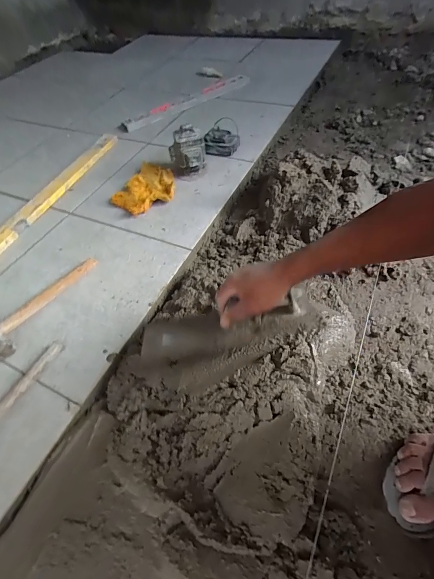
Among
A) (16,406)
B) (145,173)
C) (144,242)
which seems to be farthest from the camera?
(145,173)

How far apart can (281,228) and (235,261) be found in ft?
0.531

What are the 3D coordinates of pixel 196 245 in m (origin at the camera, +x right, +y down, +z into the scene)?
(-0.051, -0.112, 0.764)

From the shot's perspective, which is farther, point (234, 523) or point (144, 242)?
point (144, 242)

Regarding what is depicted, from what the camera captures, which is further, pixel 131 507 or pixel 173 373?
pixel 173 373

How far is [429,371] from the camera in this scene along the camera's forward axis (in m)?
0.557

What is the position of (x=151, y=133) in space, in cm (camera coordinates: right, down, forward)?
(-23.7, -56.2, 109.8)

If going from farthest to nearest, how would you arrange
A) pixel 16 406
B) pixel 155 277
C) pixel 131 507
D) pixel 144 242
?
1. pixel 144 242
2. pixel 155 277
3. pixel 16 406
4. pixel 131 507

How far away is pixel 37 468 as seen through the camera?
19.11 inches

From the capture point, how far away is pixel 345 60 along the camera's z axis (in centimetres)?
140.0

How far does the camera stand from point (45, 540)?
422mm

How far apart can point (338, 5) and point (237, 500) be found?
1963 millimetres

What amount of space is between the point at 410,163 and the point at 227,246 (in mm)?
653

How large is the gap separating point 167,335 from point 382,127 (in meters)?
1.067

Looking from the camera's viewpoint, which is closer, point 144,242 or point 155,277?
point 155,277

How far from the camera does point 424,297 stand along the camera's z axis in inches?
25.56

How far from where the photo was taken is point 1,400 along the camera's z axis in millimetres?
519

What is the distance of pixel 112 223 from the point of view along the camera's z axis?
32.47 inches

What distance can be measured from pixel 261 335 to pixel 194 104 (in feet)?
3.448

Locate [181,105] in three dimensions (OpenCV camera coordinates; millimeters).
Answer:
(-134, -702, 1160)

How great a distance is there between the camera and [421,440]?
18.42 inches

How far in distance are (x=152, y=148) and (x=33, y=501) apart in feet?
3.316

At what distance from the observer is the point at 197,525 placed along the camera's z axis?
0.411 meters
